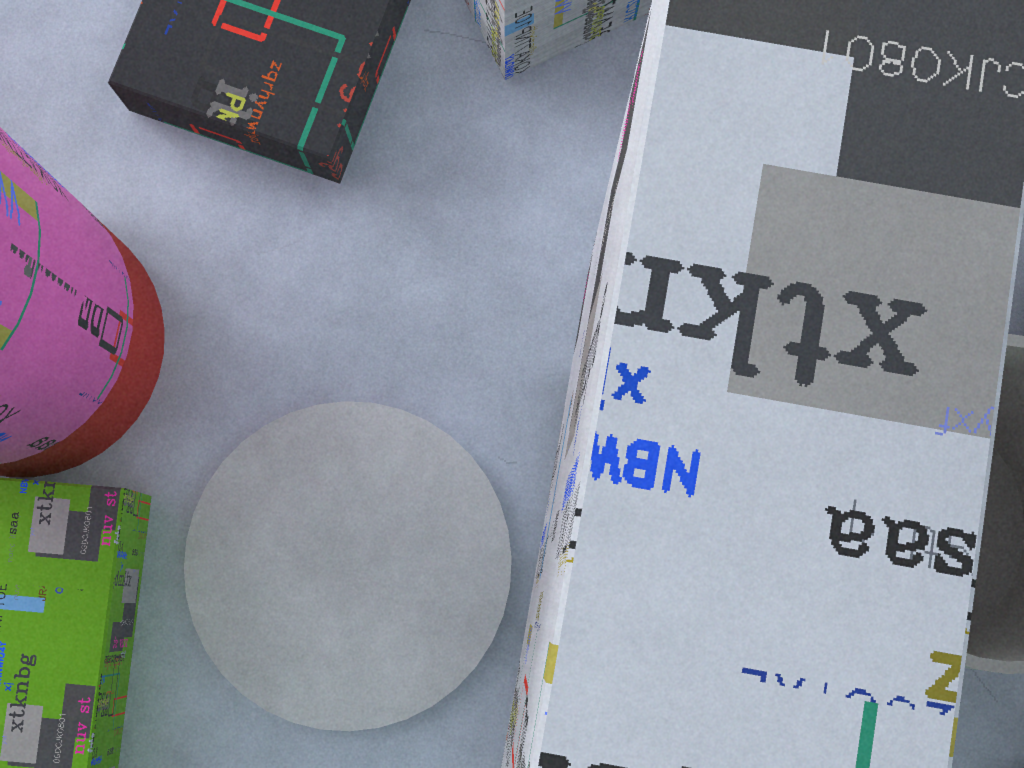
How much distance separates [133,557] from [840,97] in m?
0.308

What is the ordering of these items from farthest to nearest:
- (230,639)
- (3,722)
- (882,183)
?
(230,639) > (3,722) > (882,183)

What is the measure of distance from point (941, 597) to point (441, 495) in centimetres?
28.0

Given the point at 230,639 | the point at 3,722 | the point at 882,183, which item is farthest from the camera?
the point at 230,639

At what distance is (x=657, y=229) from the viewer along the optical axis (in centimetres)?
19.7

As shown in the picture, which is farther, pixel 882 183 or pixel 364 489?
pixel 364 489

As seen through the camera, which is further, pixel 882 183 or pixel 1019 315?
pixel 1019 315

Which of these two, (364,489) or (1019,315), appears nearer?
(1019,315)

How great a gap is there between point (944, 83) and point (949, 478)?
0.179ft

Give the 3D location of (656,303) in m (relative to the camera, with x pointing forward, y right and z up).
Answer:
(0.195, 0.019, 0.011)

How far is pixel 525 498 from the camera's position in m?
0.462

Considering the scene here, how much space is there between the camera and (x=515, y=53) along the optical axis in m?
0.463

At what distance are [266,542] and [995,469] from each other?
0.231m

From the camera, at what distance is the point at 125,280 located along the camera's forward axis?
0.425 metres

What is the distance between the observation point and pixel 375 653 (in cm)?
45.0

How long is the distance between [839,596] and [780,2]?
8.2cm

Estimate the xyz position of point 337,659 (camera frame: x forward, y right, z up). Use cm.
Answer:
(45.0, -5.4, -8.5)

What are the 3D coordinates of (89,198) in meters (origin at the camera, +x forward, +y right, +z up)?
(0.476, -0.139, 0.061)

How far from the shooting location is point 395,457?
45.9 cm

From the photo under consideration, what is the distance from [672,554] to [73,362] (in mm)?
242

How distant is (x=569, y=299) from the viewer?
47.1 cm

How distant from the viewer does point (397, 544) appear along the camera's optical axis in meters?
0.455

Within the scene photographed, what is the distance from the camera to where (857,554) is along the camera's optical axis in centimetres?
19.0
